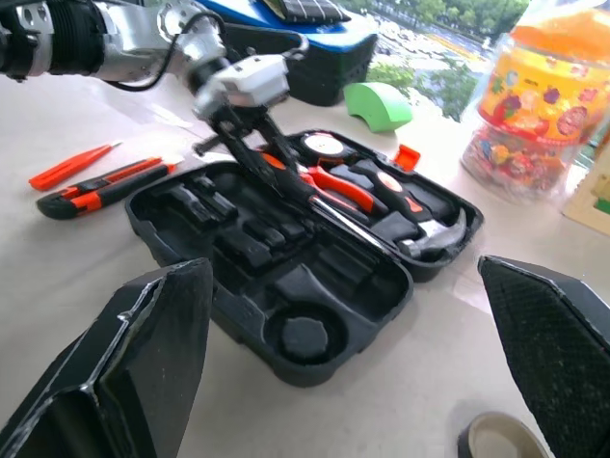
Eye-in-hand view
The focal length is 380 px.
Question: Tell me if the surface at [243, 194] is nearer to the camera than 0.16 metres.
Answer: No

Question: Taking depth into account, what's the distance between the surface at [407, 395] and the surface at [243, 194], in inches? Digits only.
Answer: 8.9

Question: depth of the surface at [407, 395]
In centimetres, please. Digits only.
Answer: 24.7

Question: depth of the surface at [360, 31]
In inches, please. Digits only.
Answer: 23.0

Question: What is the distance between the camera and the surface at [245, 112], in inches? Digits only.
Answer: 12.6

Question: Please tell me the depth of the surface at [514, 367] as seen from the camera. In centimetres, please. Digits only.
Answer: 8.4

